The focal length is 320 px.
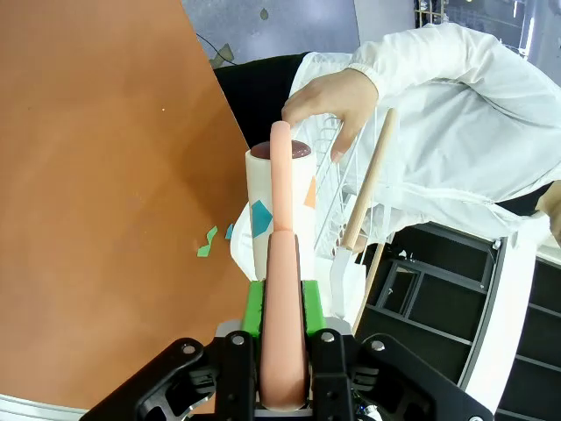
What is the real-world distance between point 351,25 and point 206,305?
125.86 inches

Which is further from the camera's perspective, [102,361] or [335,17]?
[335,17]

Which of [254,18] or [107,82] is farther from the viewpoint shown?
[254,18]

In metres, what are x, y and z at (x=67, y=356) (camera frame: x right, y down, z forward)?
(-0.317, 0.211, 0.365)

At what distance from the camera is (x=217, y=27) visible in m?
1.452

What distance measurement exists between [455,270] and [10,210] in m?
5.458

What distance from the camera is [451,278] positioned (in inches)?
180.06

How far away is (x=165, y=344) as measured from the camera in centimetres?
56.9

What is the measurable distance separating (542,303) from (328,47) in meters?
4.810

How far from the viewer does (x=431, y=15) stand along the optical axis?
4334 millimetres

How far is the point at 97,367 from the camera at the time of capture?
422mm

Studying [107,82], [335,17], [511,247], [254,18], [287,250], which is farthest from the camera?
[511,247]

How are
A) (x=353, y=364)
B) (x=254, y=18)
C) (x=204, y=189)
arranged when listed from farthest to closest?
(x=254, y=18)
(x=204, y=189)
(x=353, y=364)

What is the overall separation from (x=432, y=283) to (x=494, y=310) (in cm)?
115.0

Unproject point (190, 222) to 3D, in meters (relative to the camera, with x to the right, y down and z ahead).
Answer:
(-0.158, 0.013, 0.545)

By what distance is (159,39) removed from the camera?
14.44 inches

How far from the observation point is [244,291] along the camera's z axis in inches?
31.46

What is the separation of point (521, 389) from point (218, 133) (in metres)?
5.258

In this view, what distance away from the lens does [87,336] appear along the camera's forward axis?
39.5 cm

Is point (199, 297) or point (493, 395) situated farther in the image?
point (493, 395)

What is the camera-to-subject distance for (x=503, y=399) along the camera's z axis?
3.214 metres

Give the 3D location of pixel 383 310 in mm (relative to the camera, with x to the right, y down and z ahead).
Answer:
(1659, 1539, 4767)

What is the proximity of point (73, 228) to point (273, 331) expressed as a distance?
356mm
